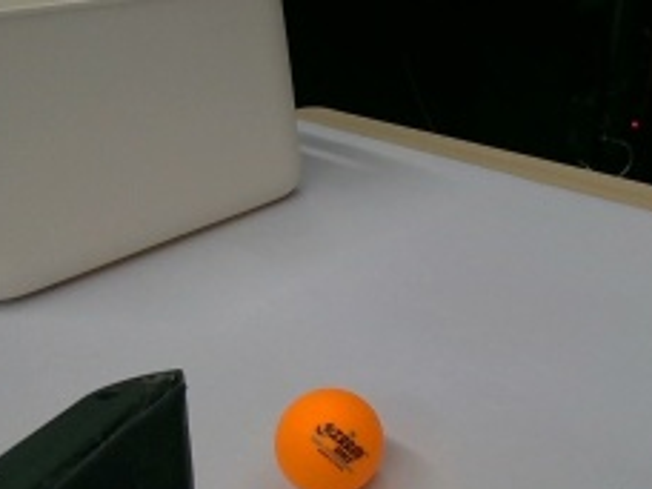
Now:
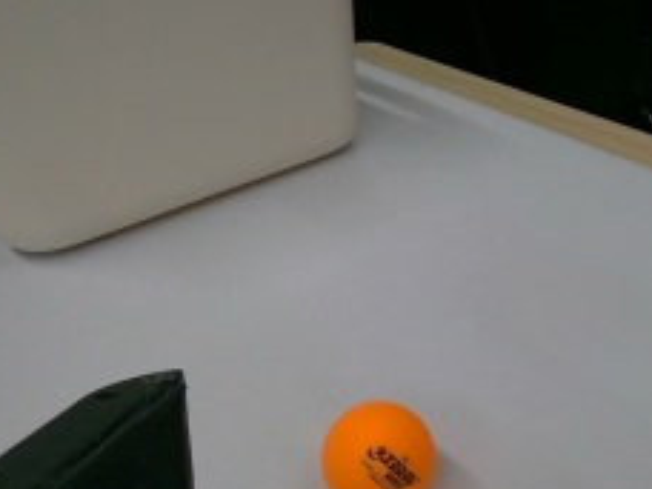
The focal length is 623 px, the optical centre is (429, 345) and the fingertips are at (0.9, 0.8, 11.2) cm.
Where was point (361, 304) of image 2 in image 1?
[312, 323]
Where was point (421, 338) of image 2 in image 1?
[371, 347]
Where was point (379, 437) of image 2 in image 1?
[328, 416]
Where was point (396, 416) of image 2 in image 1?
[344, 398]
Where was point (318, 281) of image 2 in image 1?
[270, 307]
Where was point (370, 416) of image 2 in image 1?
[319, 398]
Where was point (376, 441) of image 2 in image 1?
[324, 419]
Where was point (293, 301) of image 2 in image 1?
[246, 325]
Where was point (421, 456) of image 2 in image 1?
[369, 434]
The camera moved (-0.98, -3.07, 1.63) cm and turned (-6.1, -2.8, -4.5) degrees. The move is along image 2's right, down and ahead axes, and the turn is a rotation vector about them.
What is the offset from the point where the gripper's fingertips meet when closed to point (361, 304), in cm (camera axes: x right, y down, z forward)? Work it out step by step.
Same point in image 1: (312, 323)
Lens distortion: small
With the camera's turn undone = (312, 323) rotated by (6.1, 2.8, 4.5) degrees = (347, 249)
Parallax in y = 249 - 304 = -55 px
Pixels from centre = 249 - 345 = -96 px
Depth = (focal length · move down - pixels from centre · move ahead) / parallax = (623 · (-3.07) - (-96) · 1.63) / (-55) = (-1912.61 - (-156.48)) / (-55) = -1756.13 / (-55) = 31.9 cm
Right of the camera = (x - centre x) · depth / focal length = (361 - 429) · 31.9 / 623 = -3.5 cm
Down from the camera = (y - centre y) · depth / focal length = (304 - 345) · 31.9 / 623 = -2.1 cm
Offset = (right, down, depth) - fingertips = (-3.5, -2.1, 31.9) - (0.9, 0.8, 11.2) = (-4.4, -2.9, 20.7) cm
Between the fingers? no
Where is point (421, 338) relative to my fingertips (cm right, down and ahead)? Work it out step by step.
Same point in image 1: (371, 347)
Lens distortion: small
With the camera's turn undone = (371, 347) rotated by (6.1, 2.8, 4.5) degrees = (404, 277)
Parallax in y = 277 - 338 = -61 px
Pixels from centre = 277 - 345 = -68 px
Depth = (focal length · move down - pixels from centre · move ahead) / parallax = (623 · (-3.07) - (-68) · 1.63) / (-61) = (-1912.61 - (-110.84)) / (-61) = -1801.77 / (-61) = 29.5 cm
Right of the camera = (x - centre x) · depth / focal length = (421 - 429) · 29.5 / 623 = -0.4 cm
Down from the camera = (y - centre y) · depth / focal length = (338 - 345) · 29.5 / 623 = -0.3 cm
Offset = (right, down, depth) - fingertips = (-0.4, -0.3, 29.5) - (0.9, 0.8, 11.2) = (-1.3, -1.1, 18.3) cm
Between the fingers? no
